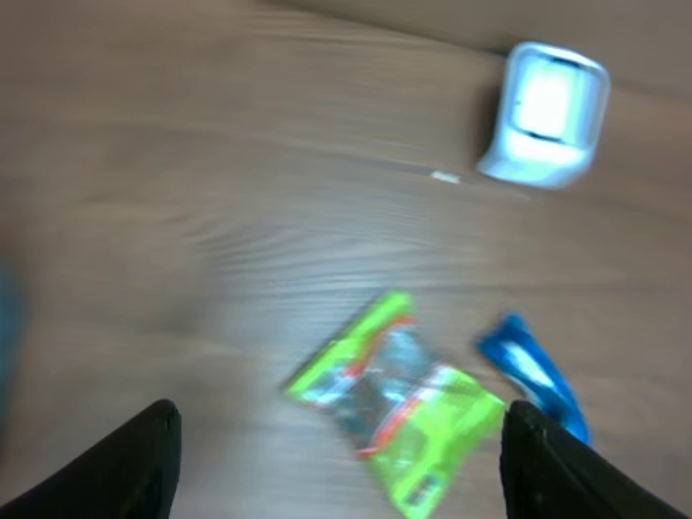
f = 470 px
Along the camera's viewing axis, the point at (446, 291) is 50.6 cm out.
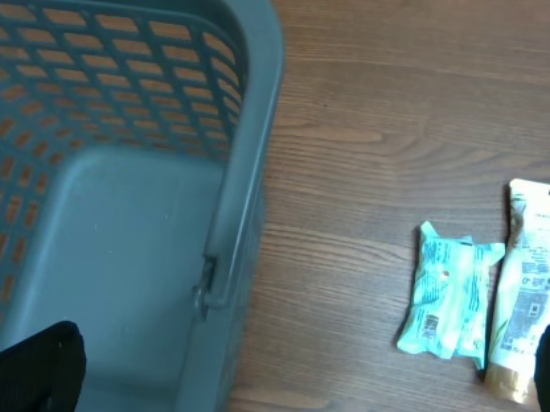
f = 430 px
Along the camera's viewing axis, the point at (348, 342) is 42.8 cm out.
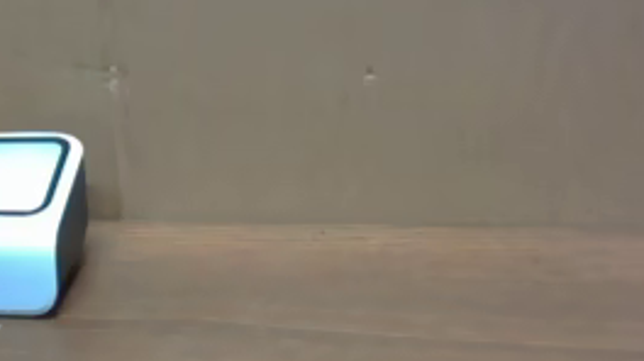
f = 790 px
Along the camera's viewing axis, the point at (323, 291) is 54.3 cm out.
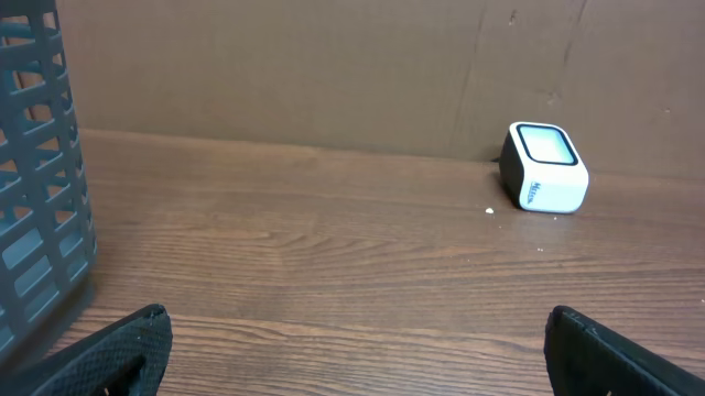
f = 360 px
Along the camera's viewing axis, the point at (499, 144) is 62.5 cm out.
